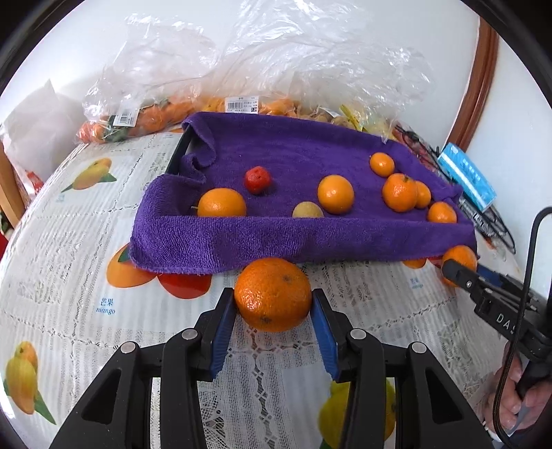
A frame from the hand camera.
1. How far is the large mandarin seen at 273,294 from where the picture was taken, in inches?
3.9 in
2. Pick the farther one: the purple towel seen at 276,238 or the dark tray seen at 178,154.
the dark tray
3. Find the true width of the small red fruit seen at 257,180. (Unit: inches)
0.9 in
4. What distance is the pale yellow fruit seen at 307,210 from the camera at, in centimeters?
15.2 cm
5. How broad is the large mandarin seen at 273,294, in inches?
1.6 in
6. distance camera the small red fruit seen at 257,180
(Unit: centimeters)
17.1 cm
